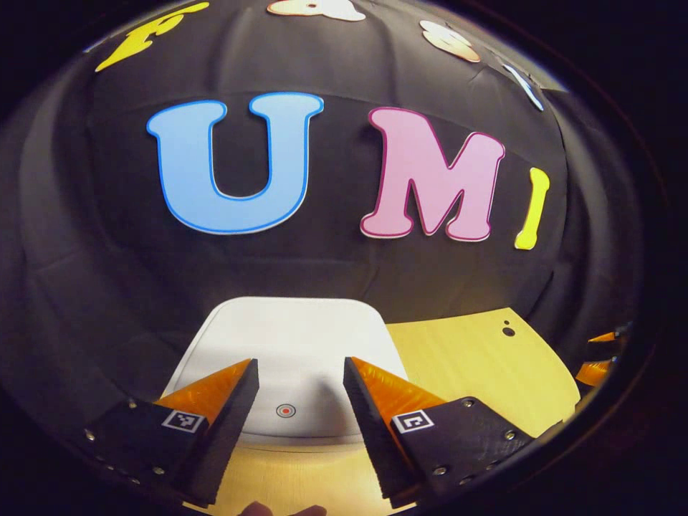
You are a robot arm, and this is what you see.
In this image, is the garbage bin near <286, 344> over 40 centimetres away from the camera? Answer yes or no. No.
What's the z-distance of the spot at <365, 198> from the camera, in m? 0.433 metres.
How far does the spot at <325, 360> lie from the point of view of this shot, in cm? 20.6 centimetres.
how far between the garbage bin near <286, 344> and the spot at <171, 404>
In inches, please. 6.3 inches.
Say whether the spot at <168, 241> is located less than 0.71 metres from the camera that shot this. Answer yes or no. Yes.
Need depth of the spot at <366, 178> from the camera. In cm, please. 41.2 centimetres.
